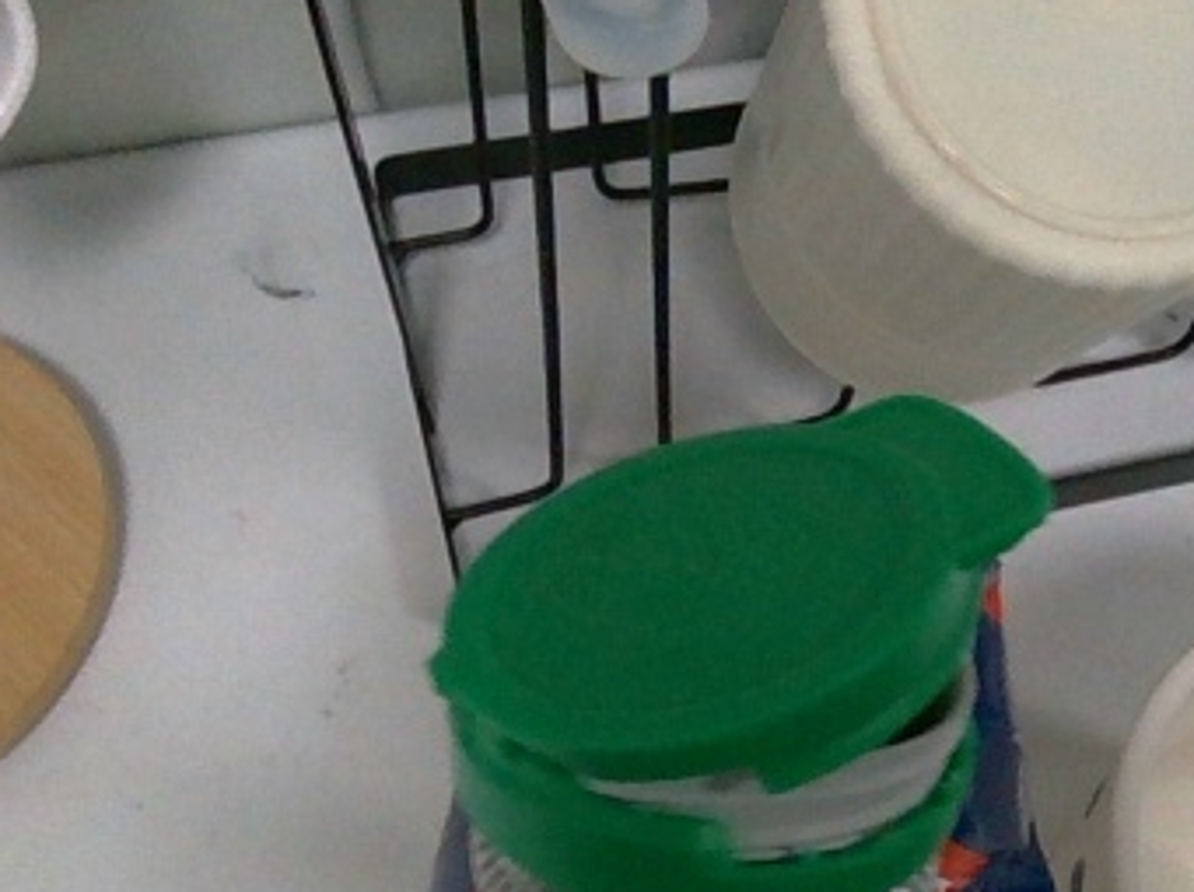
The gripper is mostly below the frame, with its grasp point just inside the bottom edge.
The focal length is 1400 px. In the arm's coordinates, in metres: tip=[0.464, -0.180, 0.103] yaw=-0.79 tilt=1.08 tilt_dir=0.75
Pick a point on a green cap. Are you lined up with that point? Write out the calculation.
Green cap: at (723, 606)
Going straight down, the gripper lands at: (864, 886)
Offset right in the picture ~ -0.013 m
Offset up in the picture ~ 0.001 m
Picture right, in the arm's axes = (cos(yaw), sin(yaw)) = (cos(-0.79), sin(-0.79)) = (0.704, -0.710)
Picture up, in the arm's axes = (-sin(yaw), cos(yaw)) = (0.710, 0.704)
Move = offset right * picture right + offset up * picture up = -0.013 * (0.704, -0.710) + 0.001 * (0.710, 0.704) = (-0.008, 0.010) m
New position = tip + move = (0.464, -0.180) + (-0.008, 0.010) = (0.456, -0.170) m
Distance to move = sqrt((-0.008)**2 + 0.010**2) = 0.013 m
Lined up (within 0.02 m)? 0.013 < 0.02, so yes
